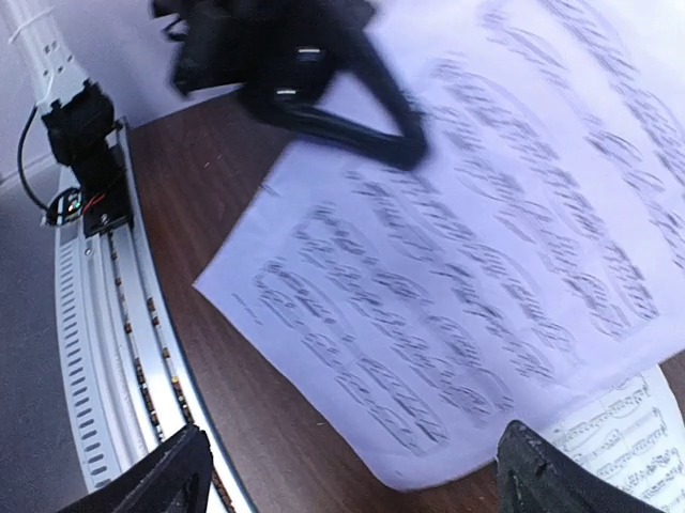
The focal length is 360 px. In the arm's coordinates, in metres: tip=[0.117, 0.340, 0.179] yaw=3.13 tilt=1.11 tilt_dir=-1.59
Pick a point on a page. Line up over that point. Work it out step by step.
Page: pixel (443, 301)
Spot straight below the gripper: (353, 485)
Error right in the picture ≈ 0.042 m
Error up in the picture ≈ 0.067 m
Picture right, in the arm's axes = (cos(yaw), sin(yaw)) = (cos(3.13), sin(3.13)) = (-1.000, 0.012)
Picture up, in the arm's axes = (-sin(yaw), cos(yaw)) = (-0.012, -1.000)
Move = error right * picture right + error up * picture up = 0.042 * (-1.000, 0.012) + 0.067 * (-0.012, -1.000) = (-0.043, -0.066) m
Target = tip + move = (0.117, 0.340) + (-0.043, -0.066) = (0.074, 0.274) m
Length of the move = sqrt((-0.043)^2 + (-0.066)^2) = 0.079 m
Lined up before moving (within 0.02 m)? 0.079 >= 0.02, so no
